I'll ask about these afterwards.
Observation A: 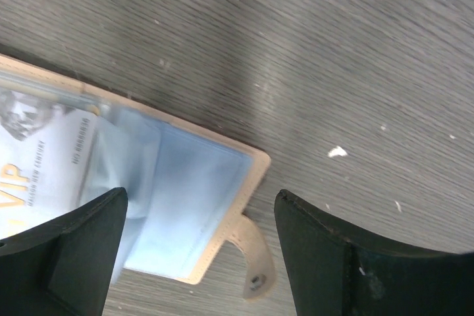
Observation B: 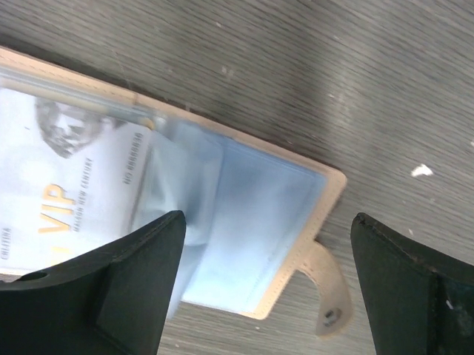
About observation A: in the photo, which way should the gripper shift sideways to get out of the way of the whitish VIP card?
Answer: right
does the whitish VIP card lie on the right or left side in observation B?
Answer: left
